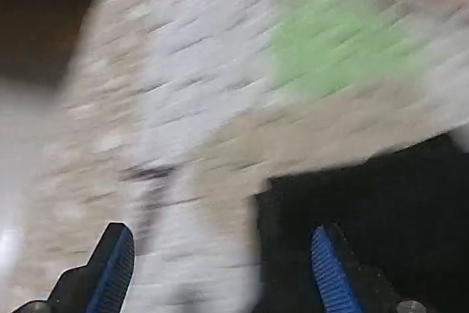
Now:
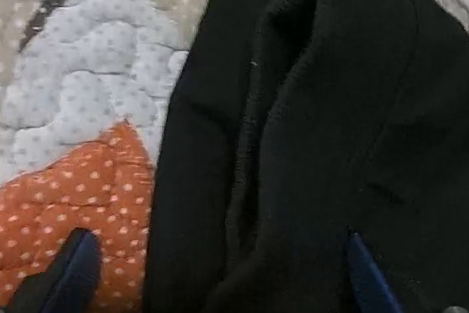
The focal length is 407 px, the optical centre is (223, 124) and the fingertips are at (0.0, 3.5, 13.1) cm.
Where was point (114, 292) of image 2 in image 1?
out of view
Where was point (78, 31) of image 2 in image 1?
[159, 273]
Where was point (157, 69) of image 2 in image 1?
[226, 287]
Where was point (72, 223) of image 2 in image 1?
out of view
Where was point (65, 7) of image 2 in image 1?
[146, 254]
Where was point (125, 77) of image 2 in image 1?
[202, 302]
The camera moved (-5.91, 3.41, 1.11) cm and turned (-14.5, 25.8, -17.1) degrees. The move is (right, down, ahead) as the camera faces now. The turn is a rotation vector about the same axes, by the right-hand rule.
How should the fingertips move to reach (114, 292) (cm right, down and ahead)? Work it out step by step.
Same point in image 1: out of view, so can't triangulate
Estimated depth ≈ 11.5 cm
Right of the camera ≈ -3.4 cm
Down from the camera ≈ 5.2 cm
Offset = (right, down, depth) - fingertips = (-3.4, 5.2, 11.5) - (0.0, 3.5, 13.1) = (-3.4, 1.7, -1.6) cm
Between the fingers? maybe
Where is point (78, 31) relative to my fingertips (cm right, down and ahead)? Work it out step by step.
Same point in image 1: (159, 273)
Lens distortion: noticeable, but triangulation still works here
Corrected for the turn = (159, 273) rotated by (14.5, -25.8, 17.1) degrees = (-82, 124)
Disparity in x = -82 - 78 = -160 px
Pixels from centre = -82 - 223 = -305 px
Depth = (focal length × move right - pixels from centre × move ahead) / disparity = (407 × (-5.91) - (-305) × 1.11) / (-160) = (-2405.37 - (-338.55)) / (-160) = -2066.82 / (-160) = 12.9 cm
Right of the camera ≈ -4.9 cm
Down from the camera ≈ -3.2 cm
Offset = (right, down, depth) - fingertips = (-4.9, -3.2, 12.9) - (0.0, 3.5, 13.1) = (-4.9, -6.7, -0.2) cm
Between the fingers? no
